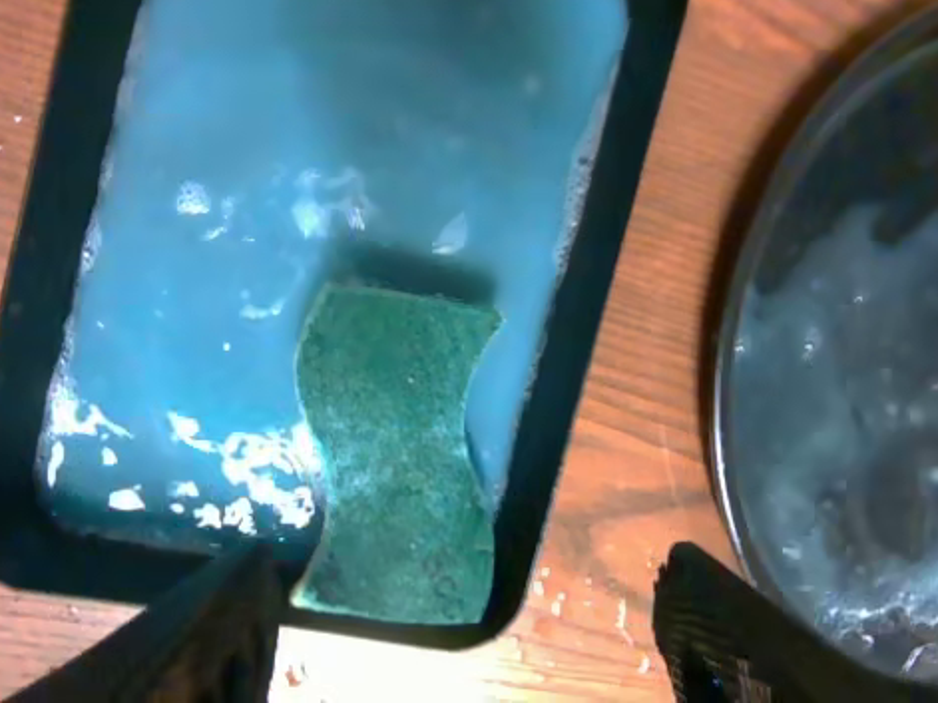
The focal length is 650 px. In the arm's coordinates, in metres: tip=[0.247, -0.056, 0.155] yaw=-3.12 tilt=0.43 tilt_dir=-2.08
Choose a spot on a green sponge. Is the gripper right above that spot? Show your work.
Green sponge: at (399, 445)
Where the gripper would land: (378, 406)
Offset right in the picture ≈ 0.008 m
Offset up in the picture ≈ -0.014 m
Picture right, in the arm's axes = (cos(yaw), sin(yaw)) = (cos(-3.12), sin(-3.12)) = (-1.000, -0.022)
Picture up, in the arm's axes = (-sin(yaw), cos(yaw)) = (0.022, -1.000)
Move = offset right * picture right + offset up * picture up = 0.008 * (-1.000, -0.022) + (-0.014) * (0.022, -1.000) = (-0.008, 0.014) m
New position = tip + move = (0.247, -0.056) + (-0.008, 0.014) = (0.239, -0.042) m
Length of the move = sqrt((-0.008)^2 + 0.014^2) = 0.016 m
Lined up (within 0.02 m)? 0.016 < 0.02, so yes
